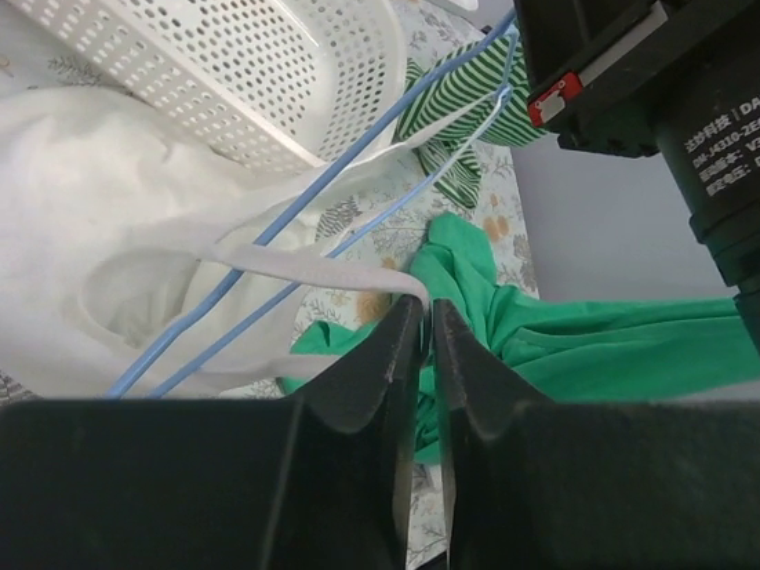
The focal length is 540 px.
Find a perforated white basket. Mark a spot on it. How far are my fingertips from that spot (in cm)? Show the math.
Where the fingertips would meet: at (425, 309), depth: about 14.9 cm
Perforated white basket: at (235, 17), depth: about 47.4 cm
Ahead = object depth - fingertip depth = 47.4 - 14.9 = 32.5 cm
Right of the fingertips: about -17.1 cm
Down from the fingertips: about -21.8 cm
Total distance = sqrt(ahead^2 + right^2 + down^2) = sqrt(32.5^2 + (-17.1)^2 + (-21.8)^2) = 42.7 cm
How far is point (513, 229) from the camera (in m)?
0.809
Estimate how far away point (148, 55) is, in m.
0.324
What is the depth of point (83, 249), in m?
0.315
